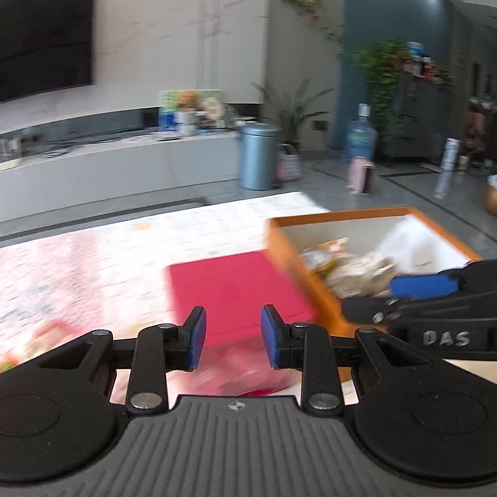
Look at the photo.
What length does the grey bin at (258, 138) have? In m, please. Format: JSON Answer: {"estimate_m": 0.412}
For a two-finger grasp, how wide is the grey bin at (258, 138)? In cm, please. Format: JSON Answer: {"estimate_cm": 22.6}
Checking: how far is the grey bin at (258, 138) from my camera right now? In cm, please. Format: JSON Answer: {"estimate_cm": 168.0}
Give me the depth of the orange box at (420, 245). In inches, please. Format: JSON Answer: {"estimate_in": 18.3}
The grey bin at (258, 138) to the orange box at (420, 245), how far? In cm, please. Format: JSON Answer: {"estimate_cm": 136.8}
